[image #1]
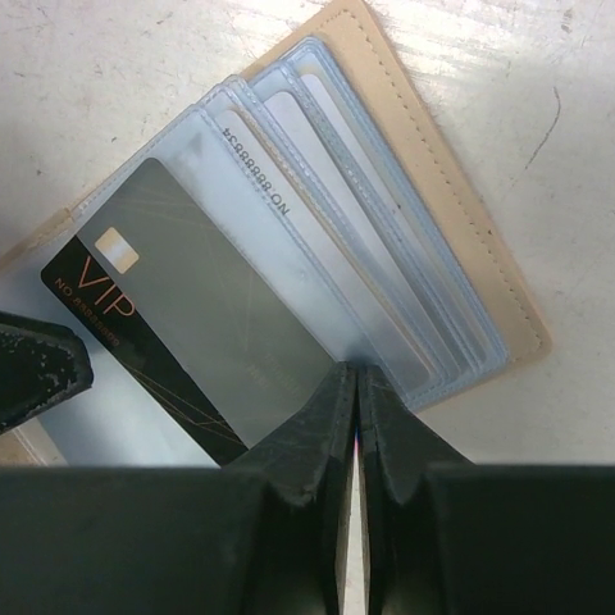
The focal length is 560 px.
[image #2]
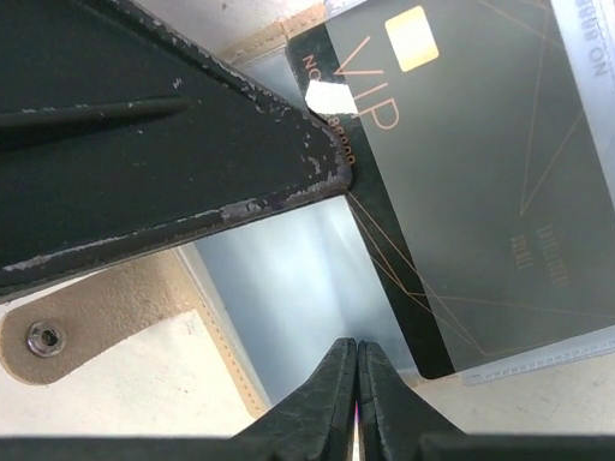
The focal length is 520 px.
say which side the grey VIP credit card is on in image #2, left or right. right
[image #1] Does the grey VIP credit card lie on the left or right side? left
